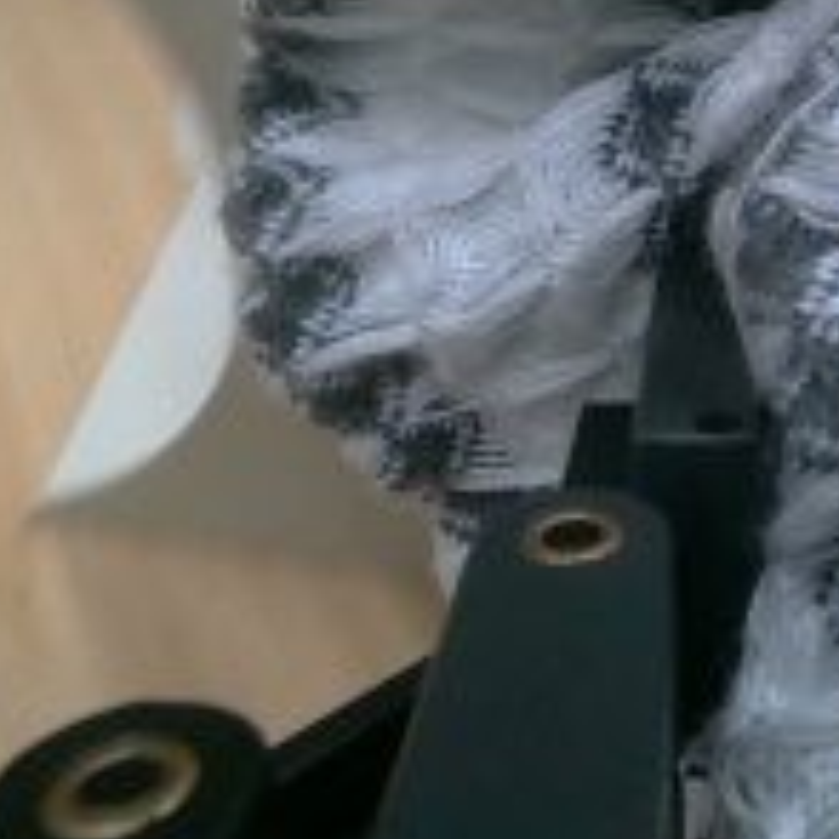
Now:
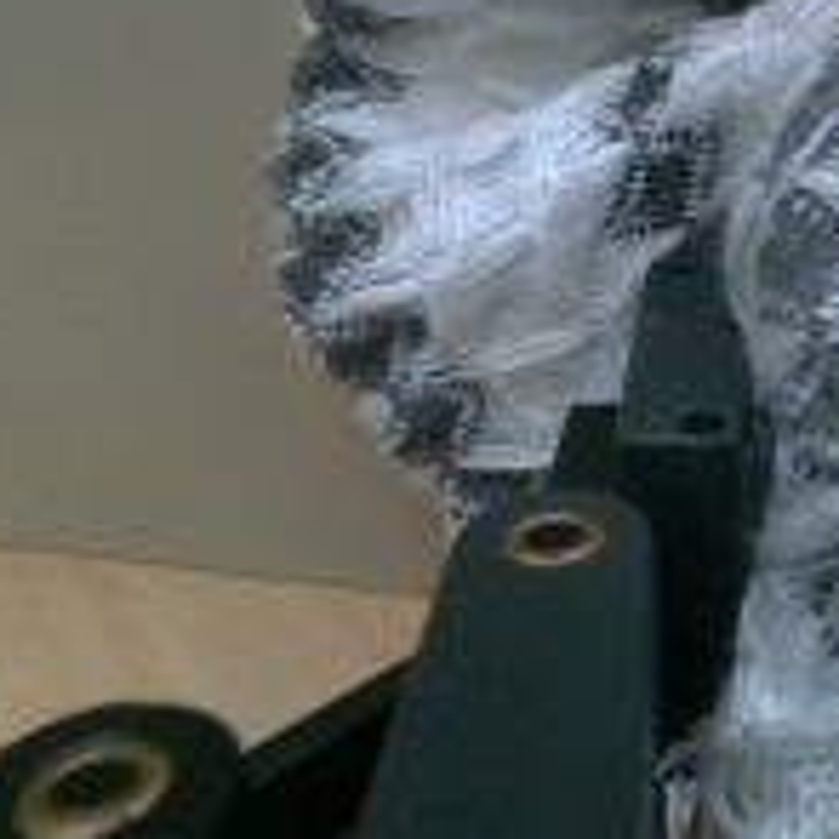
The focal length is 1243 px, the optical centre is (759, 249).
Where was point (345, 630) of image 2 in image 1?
hidden
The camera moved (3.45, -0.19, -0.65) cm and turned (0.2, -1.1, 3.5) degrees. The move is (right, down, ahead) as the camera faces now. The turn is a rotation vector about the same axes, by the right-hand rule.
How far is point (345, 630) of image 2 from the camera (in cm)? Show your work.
Match in image 1: hidden, so can't triangulate
Depth by eye: about 19.0 cm
